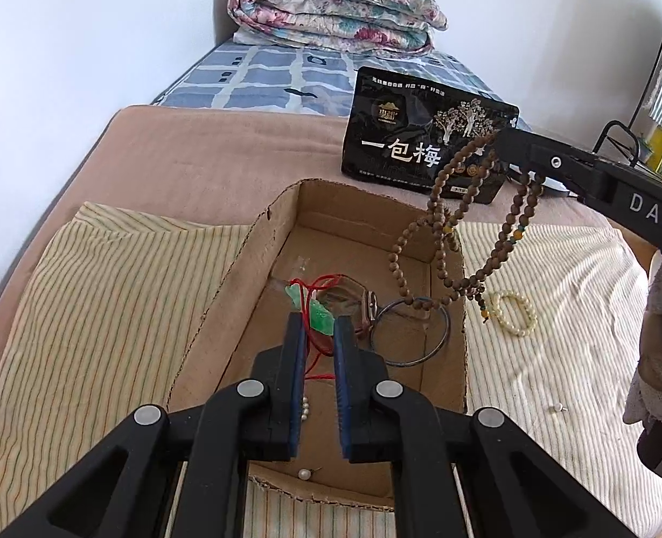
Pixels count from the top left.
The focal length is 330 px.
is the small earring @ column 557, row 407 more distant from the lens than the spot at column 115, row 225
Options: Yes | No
No
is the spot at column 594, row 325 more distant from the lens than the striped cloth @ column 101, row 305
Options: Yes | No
Yes
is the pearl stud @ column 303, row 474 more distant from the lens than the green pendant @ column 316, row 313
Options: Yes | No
No
